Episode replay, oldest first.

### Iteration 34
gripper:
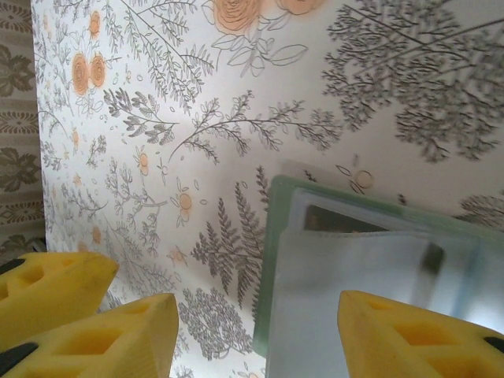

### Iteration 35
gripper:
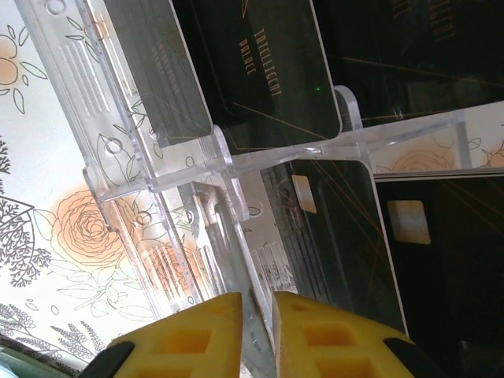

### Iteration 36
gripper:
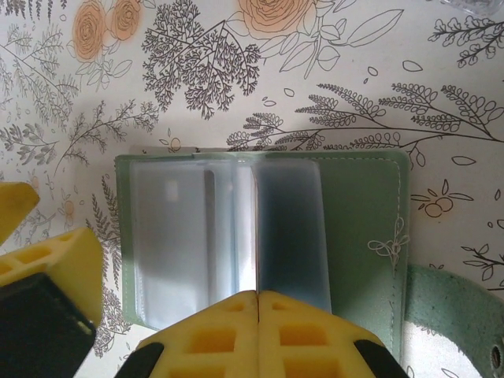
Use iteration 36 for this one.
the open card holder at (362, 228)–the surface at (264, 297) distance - 51 millimeters.
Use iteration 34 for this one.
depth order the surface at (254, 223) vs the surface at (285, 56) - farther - The surface at (254, 223).
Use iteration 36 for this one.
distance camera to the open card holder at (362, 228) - 115 millimeters.
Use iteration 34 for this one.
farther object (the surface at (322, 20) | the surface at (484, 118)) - The surface at (322, 20).
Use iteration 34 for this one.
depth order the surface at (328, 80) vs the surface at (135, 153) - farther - The surface at (135, 153).
